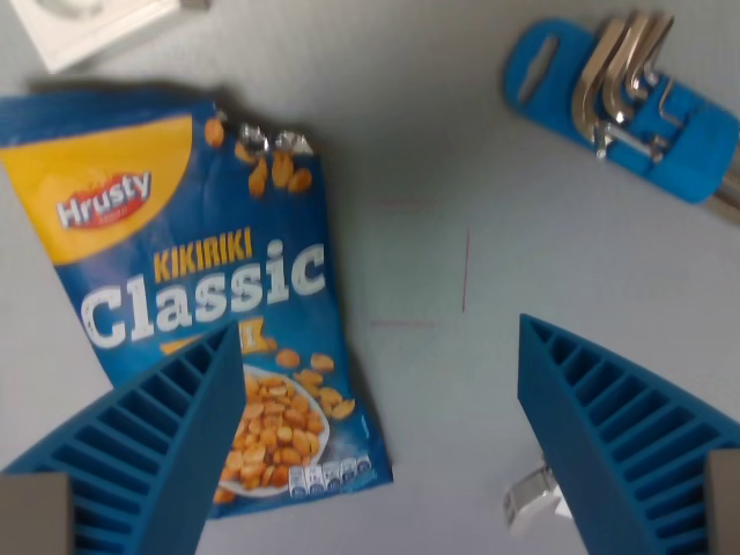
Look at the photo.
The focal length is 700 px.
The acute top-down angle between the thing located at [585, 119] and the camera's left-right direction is 78 degrees.
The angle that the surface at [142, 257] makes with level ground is 6 degrees.
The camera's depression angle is 70 degrees.
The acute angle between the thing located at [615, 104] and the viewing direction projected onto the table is 9 degrees.
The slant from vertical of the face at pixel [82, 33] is 89 degrees.
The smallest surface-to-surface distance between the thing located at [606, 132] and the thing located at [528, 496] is 182 millimeters.
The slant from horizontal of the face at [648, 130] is 18 degrees.
